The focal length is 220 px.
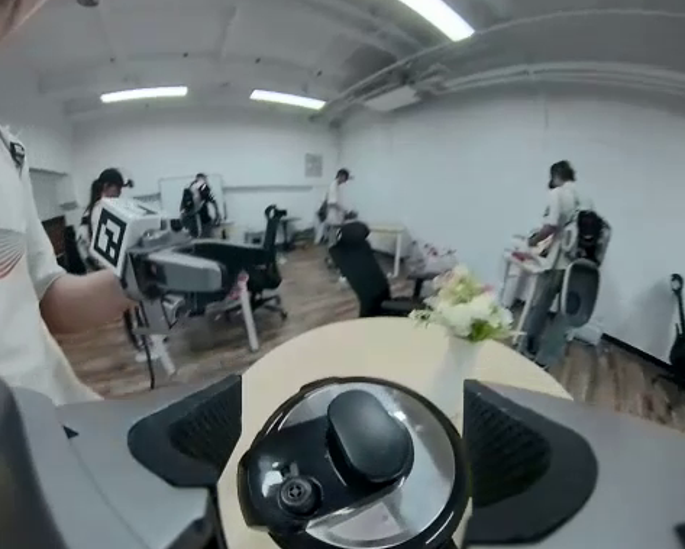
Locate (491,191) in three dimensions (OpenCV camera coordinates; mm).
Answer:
(2045, -1139, 2551)

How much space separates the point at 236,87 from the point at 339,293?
421.7 centimetres

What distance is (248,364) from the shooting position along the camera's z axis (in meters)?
1.648

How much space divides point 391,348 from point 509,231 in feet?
9.222

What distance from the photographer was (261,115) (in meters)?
4.069

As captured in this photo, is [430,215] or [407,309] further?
[430,215]

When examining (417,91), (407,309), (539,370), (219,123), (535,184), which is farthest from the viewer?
(219,123)

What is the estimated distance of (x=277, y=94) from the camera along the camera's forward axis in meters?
2.818

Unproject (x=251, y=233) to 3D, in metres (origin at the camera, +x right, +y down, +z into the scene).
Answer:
(-2.050, -0.914, 4.660)

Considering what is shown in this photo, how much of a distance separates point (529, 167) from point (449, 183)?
1195 mm

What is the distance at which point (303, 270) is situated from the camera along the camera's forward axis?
380.7cm

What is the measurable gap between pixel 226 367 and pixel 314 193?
15.771 feet

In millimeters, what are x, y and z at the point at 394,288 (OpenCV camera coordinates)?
(742, 206, 3049)

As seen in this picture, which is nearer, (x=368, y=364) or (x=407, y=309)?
(x=368, y=364)

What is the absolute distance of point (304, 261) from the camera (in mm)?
4262

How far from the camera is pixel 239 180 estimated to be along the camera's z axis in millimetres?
4331

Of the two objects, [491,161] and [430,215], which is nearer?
[491,161]

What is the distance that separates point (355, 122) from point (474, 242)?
3.925 m

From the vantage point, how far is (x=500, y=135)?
7.389 ft

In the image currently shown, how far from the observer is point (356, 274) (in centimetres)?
156.2

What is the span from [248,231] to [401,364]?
4.798 meters

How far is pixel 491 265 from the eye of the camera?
2.736 m

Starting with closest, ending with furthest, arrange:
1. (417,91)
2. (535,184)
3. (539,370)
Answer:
(539,370) < (535,184) < (417,91)
